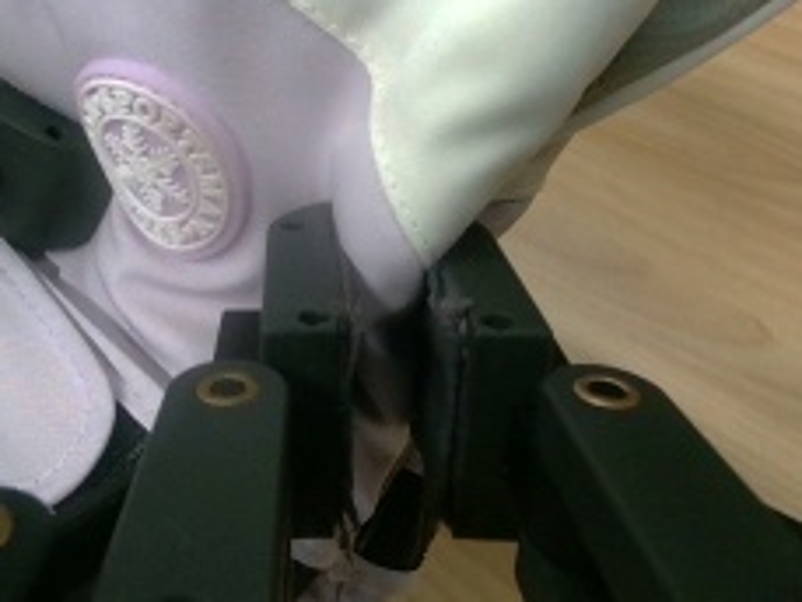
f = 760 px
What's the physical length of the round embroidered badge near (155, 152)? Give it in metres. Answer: 0.024 m or so.
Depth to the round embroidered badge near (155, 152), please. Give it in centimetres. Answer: Maybe 9.3 cm.
